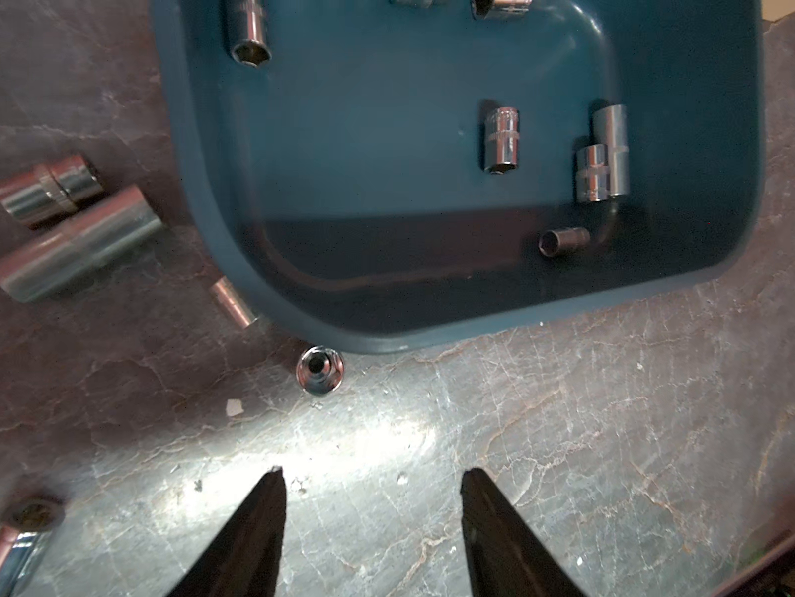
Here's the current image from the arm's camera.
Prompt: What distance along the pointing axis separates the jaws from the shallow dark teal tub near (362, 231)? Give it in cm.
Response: approximately 8.9 cm

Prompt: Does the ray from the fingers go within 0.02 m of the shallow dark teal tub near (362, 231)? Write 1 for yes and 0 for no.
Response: 0

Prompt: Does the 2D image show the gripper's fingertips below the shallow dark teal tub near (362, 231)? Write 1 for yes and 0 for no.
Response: 1

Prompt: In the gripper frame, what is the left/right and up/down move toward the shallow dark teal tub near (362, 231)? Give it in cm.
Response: left by 0.5 cm, up by 4.3 cm

